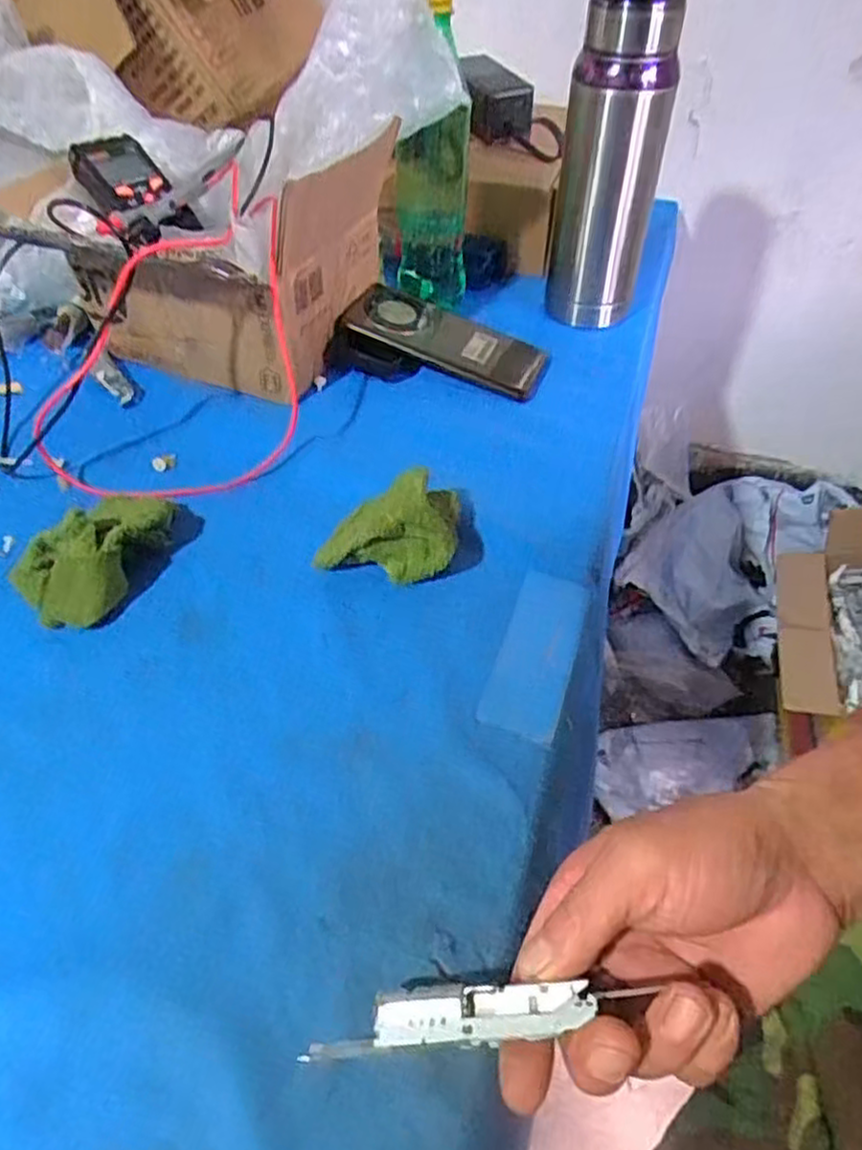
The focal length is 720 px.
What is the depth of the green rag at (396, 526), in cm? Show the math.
Opposite edges: (316, 552), (456, 552)
Actual size: about 8.4 cm
Size in pixels = 456 - 316 = 140 px
Distance from the camera = focal length * actual size / size in pixels = 720 * 8.4 / 140 = 43.2 cm
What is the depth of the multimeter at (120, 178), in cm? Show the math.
Opposite edges: (87, 141), (139, 207)
Actual size: about 6.8 cm
Size in pixels = sqrt((139 - 87)^2 + (207 - 141)^2) = 84 px
Distance from the camera = focal length * actual size / size in pixels = 720 * 6.8 / 84 = 58.3 cm
